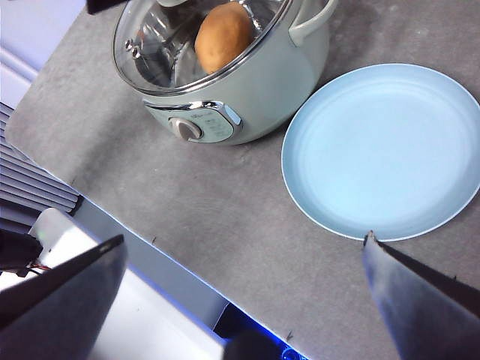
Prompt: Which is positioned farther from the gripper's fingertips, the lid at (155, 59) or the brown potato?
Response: lid

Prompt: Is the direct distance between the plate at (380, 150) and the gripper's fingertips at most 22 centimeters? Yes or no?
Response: no

